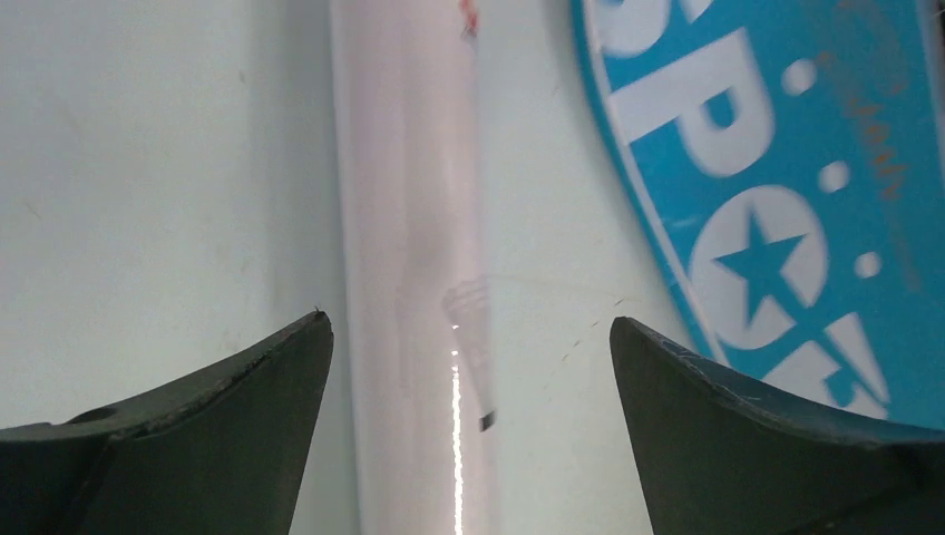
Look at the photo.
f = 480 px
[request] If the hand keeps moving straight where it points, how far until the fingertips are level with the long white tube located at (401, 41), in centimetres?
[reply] around 16.5cm
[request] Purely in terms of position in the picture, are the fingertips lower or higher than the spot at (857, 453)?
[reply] higher
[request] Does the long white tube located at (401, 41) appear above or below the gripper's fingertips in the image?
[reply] above
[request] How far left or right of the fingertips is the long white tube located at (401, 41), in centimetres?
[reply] 3.5cm to the left
